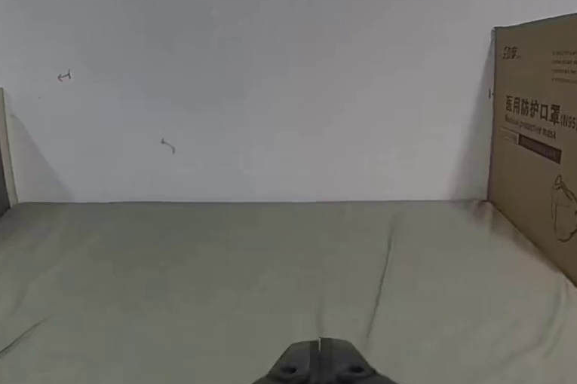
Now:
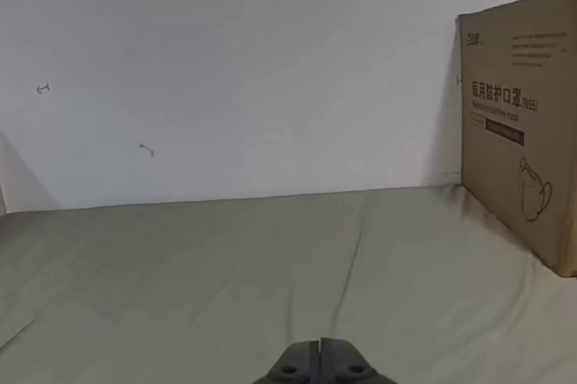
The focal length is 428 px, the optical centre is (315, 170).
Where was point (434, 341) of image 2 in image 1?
[472, 362]
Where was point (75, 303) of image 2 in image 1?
[89, 301]
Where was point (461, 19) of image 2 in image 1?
[498, 31]
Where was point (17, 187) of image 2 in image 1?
[31, 176]
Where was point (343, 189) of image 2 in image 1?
[368, 198]
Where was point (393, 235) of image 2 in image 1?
[422, 248]
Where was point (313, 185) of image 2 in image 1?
[337, 193]
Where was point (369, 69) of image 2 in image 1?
[401, 77]
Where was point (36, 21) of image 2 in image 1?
[61, 7]
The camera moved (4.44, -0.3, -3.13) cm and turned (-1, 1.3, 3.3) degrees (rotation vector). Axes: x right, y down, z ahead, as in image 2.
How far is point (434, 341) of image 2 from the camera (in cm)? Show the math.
In image 1: (472, 362)
Lens distortion: too large to triangulate
Depth by eye ≈ 54.1 cm
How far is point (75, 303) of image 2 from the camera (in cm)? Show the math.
In image 1: (89, 301)
Lens distortion: too large to triangulate
Depth by eye ≈ 67.1 cm
